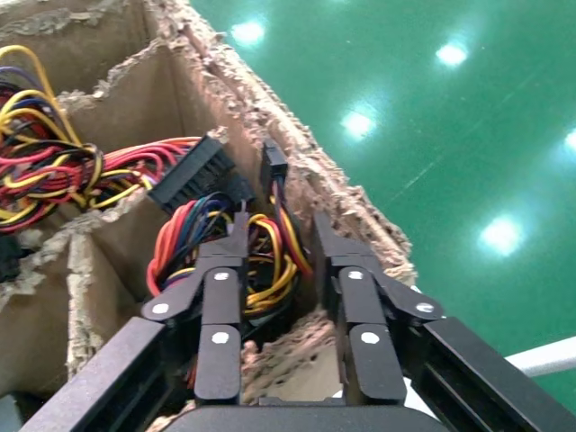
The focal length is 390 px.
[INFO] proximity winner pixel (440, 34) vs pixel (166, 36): Pixel (166, 36).
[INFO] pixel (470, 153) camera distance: 1.52 m.
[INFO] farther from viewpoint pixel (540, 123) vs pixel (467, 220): Pixel (540, 123).
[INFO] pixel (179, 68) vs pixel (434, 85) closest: Pixel (179, 68).
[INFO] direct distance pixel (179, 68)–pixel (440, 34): 1.91 m.
